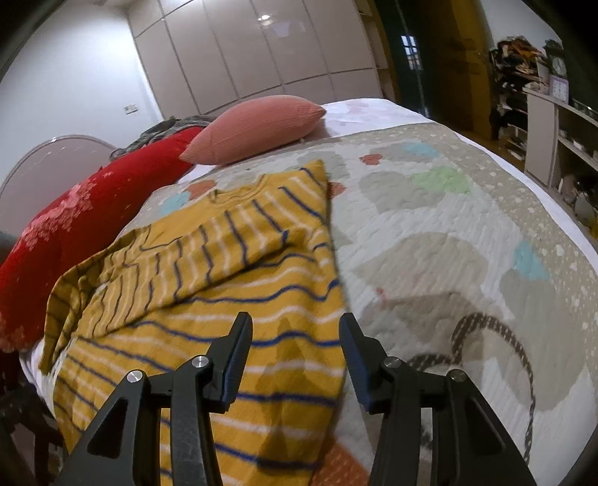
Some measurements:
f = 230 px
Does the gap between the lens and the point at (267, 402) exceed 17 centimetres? No.
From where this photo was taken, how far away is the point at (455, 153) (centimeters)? ~29.5 centimetres.
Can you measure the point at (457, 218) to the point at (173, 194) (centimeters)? ~61.5 centimetres.
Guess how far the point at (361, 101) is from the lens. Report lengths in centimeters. ~96.2 centimetres.
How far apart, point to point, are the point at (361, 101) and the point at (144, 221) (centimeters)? ~113.3 centimetres.
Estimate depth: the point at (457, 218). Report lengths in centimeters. ~19.6 centimetres.
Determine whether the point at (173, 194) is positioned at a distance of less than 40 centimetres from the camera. No.
